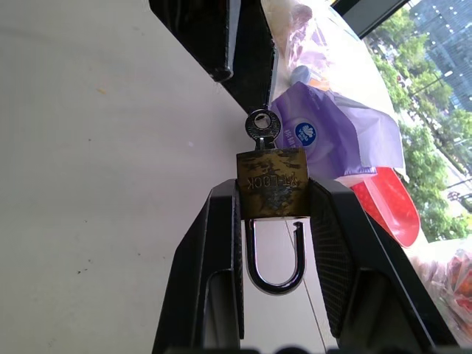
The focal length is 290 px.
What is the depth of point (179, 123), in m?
0.261
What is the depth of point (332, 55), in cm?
43.4
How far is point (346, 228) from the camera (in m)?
0.067
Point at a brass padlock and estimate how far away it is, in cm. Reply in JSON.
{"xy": [273, 175], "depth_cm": 9.4}
